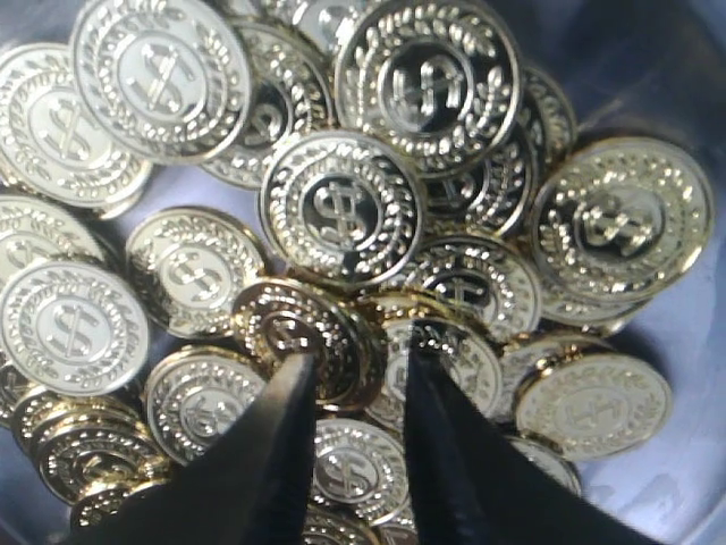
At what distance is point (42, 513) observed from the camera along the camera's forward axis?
0.151m

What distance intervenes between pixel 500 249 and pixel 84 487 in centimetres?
12.3

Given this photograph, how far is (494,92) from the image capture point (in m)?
0.101

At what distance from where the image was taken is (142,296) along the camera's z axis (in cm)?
13.2

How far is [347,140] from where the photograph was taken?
0.354ft

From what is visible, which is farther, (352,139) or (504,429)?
(504,429)

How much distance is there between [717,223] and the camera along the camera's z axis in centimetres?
10.8

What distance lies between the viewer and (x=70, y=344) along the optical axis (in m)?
0.130

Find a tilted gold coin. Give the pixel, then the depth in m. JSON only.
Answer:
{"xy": [342, 342], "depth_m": 0.123}

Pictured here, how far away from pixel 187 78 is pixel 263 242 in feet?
0.126

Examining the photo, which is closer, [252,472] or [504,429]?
[252,472]

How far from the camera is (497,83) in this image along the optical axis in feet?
0.331

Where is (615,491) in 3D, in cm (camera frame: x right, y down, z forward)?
(6.1, 5.9, 13.6)

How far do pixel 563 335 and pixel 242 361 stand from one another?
7.3 centimetres

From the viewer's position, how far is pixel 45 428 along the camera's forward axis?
0.460 ft

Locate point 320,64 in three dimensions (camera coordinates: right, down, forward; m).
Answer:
(-0.008, -0.034, 0.105)

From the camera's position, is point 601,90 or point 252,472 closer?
point 252,472

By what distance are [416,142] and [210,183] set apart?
4.6 centimetres
